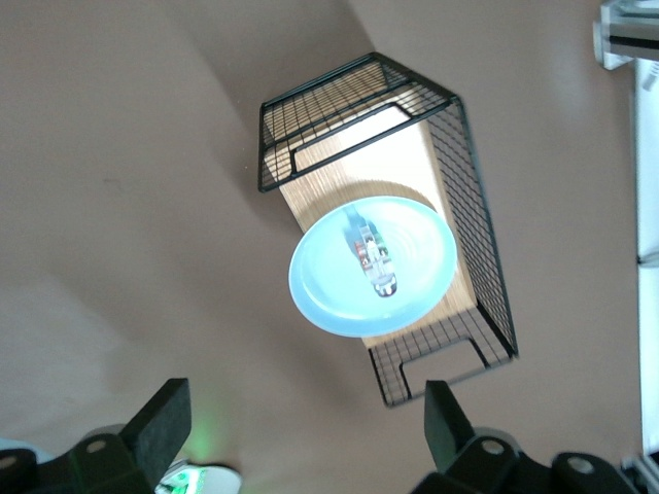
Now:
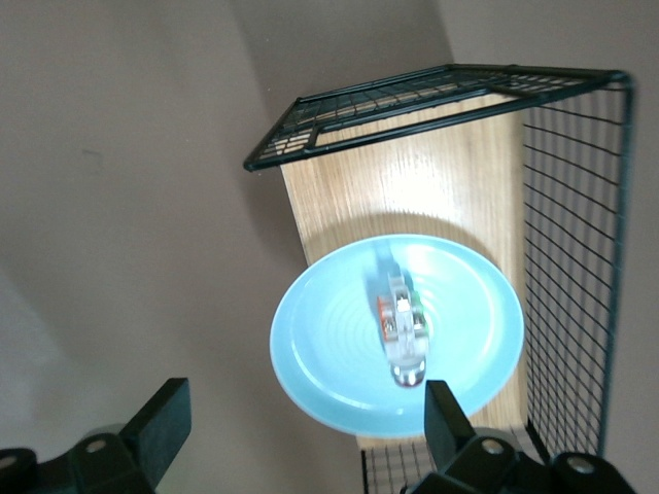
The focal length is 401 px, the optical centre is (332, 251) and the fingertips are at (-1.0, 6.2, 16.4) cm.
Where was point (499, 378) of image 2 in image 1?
[448, 276]
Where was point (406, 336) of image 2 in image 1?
[377, 263]
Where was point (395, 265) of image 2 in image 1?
[361, 218]
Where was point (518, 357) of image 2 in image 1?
[457, 262]
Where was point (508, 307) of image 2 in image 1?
[441, 230]
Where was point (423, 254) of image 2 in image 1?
[378, 208]
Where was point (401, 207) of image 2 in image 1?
[356, 179]
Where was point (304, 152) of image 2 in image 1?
[291, 176]
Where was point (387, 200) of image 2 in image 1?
[346, 177]
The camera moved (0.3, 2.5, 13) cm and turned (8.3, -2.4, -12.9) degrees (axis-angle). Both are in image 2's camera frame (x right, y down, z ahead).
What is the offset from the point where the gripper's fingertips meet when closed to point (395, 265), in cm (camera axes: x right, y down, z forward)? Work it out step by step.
In image 1: (361, 218)
Lens distortion: small
With the camera's turn undone = (361, 218) rotated by (-8.3, 2.4, 12.9) degrees = (378, 285)
Shift in y = 285 - 265 = 20 px
Pixels from centre = 285 - 251 = 34 px
Depth = (focal length * move down - pixels from centre * move ahead) / shift = (401 * 2.5 - 34 * 13) / 20 = (1002.5 - 442) / 20 = 560.5 / 20 = 28.0 cm
Right of the camera = (x - centre x) * depth / focal length = (395 - 332) * 28.0 / 401 = 4.4 cm
Down from the camera = (y - centre y) * depth / focal length = (265 - 251) * 28.0 / 401 = 1.0 cm
From the fingertips = (right, down, depth) - fingertips = (4.4, 1.0, 28.0) - (-1.0, 6.2, 16.4) = (5.4, -5.2, 11.6) cm
Is that point where the fingertips would close? no
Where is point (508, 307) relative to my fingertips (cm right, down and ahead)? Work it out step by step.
In image 1: (441, 230)
Lens distortion: small
With the camera's turn undone = (441, 230) rotated by (-8.3, 2.4, 12.9) degrees = (455, 315)
Shift in x = 455 - 508 = -53 px
Pixels from centre = 455 - 332 = 123 px
Depth = (focal length * move right - pixels from centre * move ahead) / shift = (401 * 0.3 - 123 * 13) / (-53) = (120.3 - 1599) / (-53) = -1478.7 / (-53) = 27.9 cm
Right of the camera = (x - centre x) * depth / focal length = (508 - 332) * 27.9 / 401 = 12.2 cm
Down from the camera = (y - centre y) * depth / focal length = (307 - 251) * 27.9 / 401 = 3.9 cm
From the fingertips = (right, down, depth) - fingertips = (12.2, 3.9, 27.9) - (-1.0, 6.2, 16.4) = (13.2, -2.3, 11.5) cm
Is that point where the fingertips would close? no
